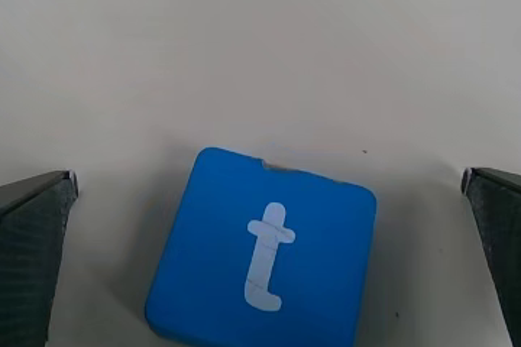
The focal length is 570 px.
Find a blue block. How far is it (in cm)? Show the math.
Pixel: (259, 278)
Opposite edges: (169, 236), (362, 290)
Size in pixels = sqrt((362 - 169)**2 + (290 - 236)**2) = 200 px
True size ~ 3.0 cm
Depth = focal length * true size / size in pixels = 570 * 3.0 / 200 = 8.6 cm
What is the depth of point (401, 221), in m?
0.10
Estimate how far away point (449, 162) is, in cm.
11.0
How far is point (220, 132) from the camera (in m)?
0.11
